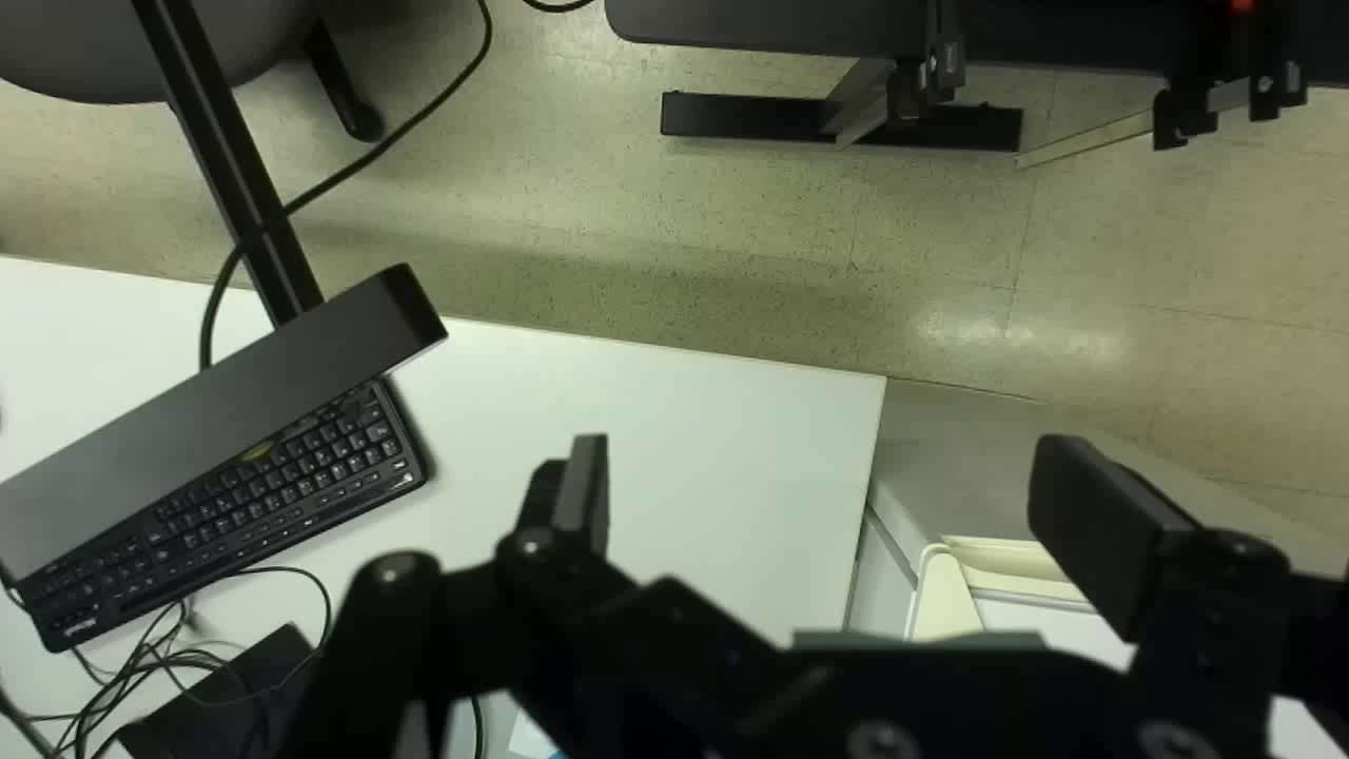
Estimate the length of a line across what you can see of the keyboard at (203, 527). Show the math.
Real size: about 45.7 cm
Opposite edges: (29, 612), (407, 428)
Apparent size = sqrt((407 - 29)^2 + (612 - 428)^2) = 420 px
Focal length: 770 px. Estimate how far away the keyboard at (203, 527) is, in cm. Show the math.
Distance from the camera = focal length * real size / apparent size = 770 * 45.7 / 420 = 83.8 cm
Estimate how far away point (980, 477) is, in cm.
92.1
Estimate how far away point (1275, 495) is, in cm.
161.7
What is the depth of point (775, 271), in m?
1.582
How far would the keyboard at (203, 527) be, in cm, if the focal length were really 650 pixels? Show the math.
Distance from the camera = focal length * real size / apparent size = 650 * 45.7 / 420 = 70.7 cm
